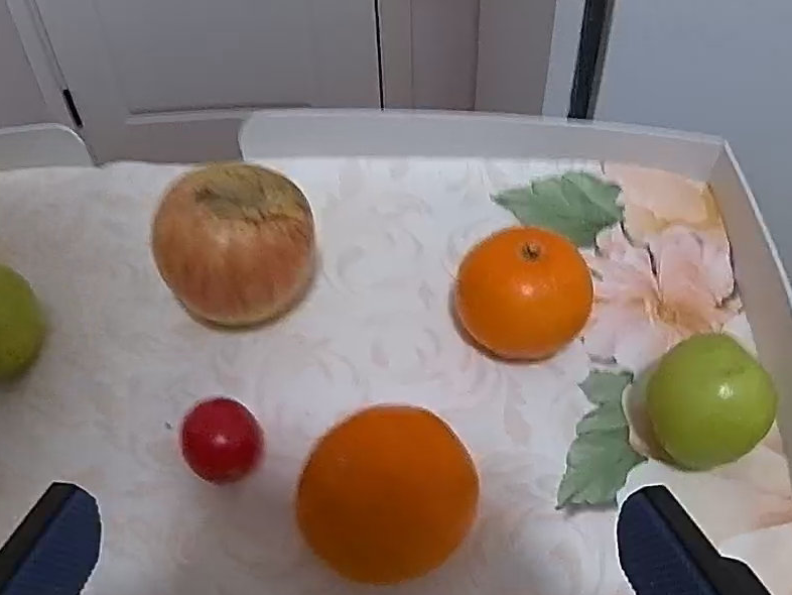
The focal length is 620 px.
- Does the orange at (388, 491) exceed the width that fits between gripper fingers opened to 10 cm? Answer in JSON.
- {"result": false}
- Relative to the green apple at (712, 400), is the orange at (388, 491) up or down in the image? Answer in JSON.
- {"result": "down"}
- Is the orange at (388, 491) to the left or right of the green apple in the image? Answer in JSON.
- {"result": "left"}
